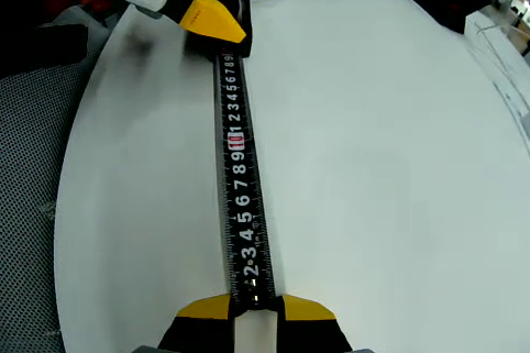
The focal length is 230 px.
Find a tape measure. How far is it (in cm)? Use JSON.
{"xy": [245, 235], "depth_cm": 11.7}
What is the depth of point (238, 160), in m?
0.134
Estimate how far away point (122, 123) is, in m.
0.175
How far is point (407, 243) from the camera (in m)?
0.134
